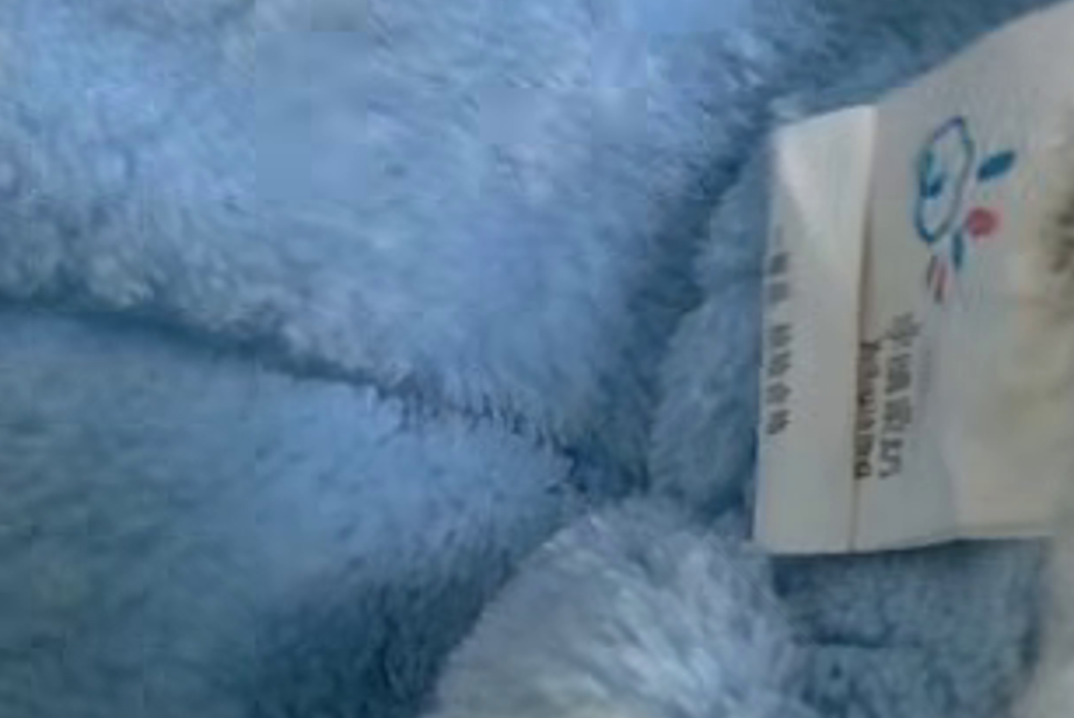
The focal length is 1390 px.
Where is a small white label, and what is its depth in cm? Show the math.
Pixel: (925, 288)
Opposite edges: (861, 550), (978, 38)
Apparent size = √((978 − 861)² + (550 − 38)²) = 525 px
Actual size ≈ 2.9 cm
Depth = focal length × actual size ÷ apparent size = 1390 × 2.9 ÷ 525 = 7.7 cm
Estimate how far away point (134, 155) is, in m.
0.095
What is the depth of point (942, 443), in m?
0.071
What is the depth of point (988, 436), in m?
0.068
